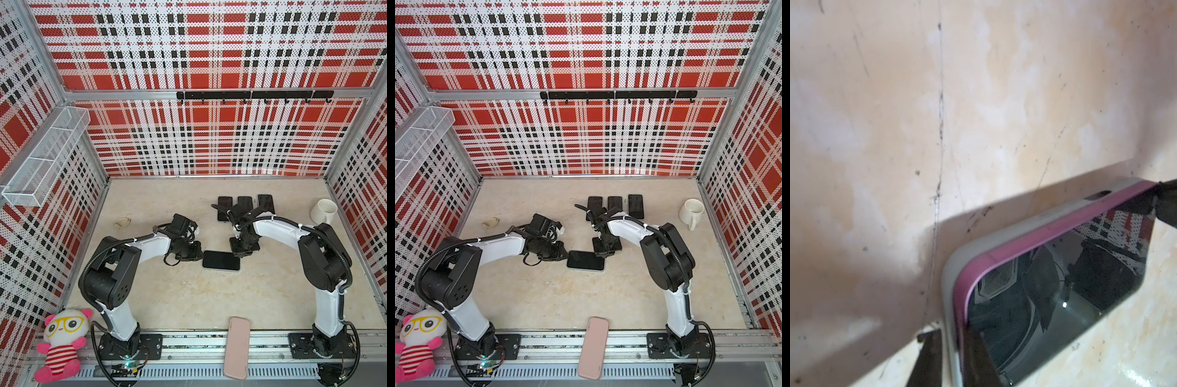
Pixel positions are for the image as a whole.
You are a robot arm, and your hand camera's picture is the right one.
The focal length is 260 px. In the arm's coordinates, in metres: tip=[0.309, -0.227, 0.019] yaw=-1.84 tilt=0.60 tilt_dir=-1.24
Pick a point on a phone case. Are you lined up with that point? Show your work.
Phone case: pixel (949, 290)
Spot straight below the gripper: (943, 341)
Gap right in the image ≈ 0.002 m
Gap up in the image ≈ 0.019 m
Image right, in the arm's axes = (cos(yaw), sin(yaw)) = (cos(-1.84), sin(-1.84)) = (-0.266, -0.964)
Image up, in the arm's axes = (-sin(yaw), cos(yaw)) = (0.964, -0.266)
Move = gap right × image right + gap up × image up = 0.002 × (-0.266, -0.964) + 0.019 × (0.964, -0.266) = (0.018, -0.007) m
New position = tip + move = (0.309, -0.227) + (0.018, -0.007) = (0.327, -0.234) m
Distance to move = √(0.018² + (-0.007)²) = 0.019 m
Lined up (within 0.02 m)? 0.019 < 0.02, so yes
